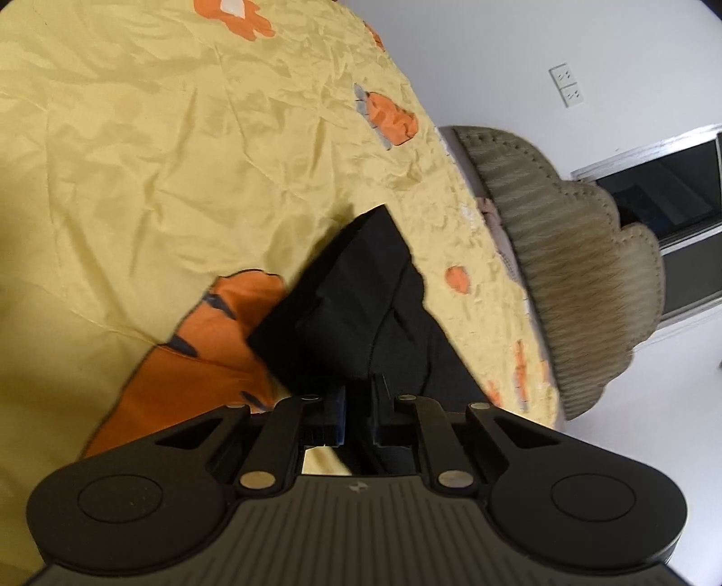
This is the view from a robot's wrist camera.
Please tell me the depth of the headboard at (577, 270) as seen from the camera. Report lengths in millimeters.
1374 mm
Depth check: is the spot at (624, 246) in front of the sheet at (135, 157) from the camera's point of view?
Nope
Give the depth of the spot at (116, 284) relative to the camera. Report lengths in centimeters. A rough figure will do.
10 cm
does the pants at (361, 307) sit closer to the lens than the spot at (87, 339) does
Nope
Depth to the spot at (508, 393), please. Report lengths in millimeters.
549 mm
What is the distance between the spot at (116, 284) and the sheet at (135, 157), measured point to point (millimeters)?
63 mm
